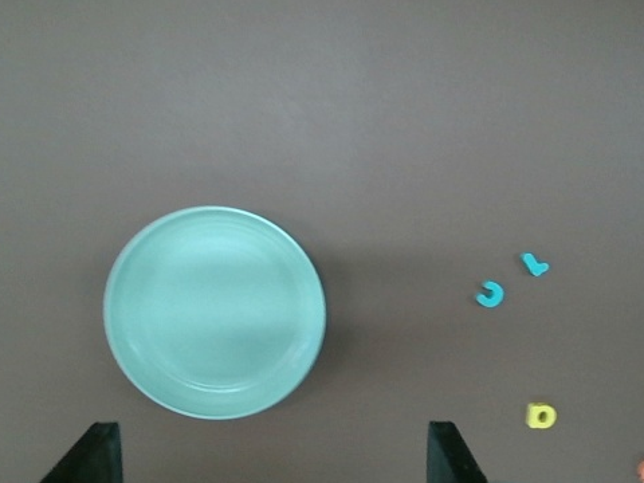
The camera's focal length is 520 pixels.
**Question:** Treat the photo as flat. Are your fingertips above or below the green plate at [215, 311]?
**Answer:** Below

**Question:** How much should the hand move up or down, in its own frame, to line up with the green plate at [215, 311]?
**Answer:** 38 mm down

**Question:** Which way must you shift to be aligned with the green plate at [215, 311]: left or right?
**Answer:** Left

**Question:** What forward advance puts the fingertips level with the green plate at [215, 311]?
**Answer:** Approximately 326 mm

